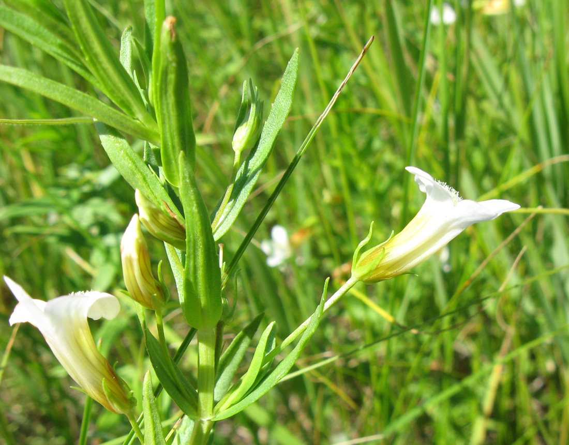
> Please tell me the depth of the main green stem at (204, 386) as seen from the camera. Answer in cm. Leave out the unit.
8.2
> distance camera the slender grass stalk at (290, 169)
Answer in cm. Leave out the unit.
8.4
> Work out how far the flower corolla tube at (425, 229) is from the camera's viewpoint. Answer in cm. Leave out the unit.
8.2
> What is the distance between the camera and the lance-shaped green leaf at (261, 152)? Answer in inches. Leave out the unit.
3.4
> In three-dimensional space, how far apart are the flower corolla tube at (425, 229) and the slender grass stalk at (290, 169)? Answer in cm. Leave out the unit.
1.9
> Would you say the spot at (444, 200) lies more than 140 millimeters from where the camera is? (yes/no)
no
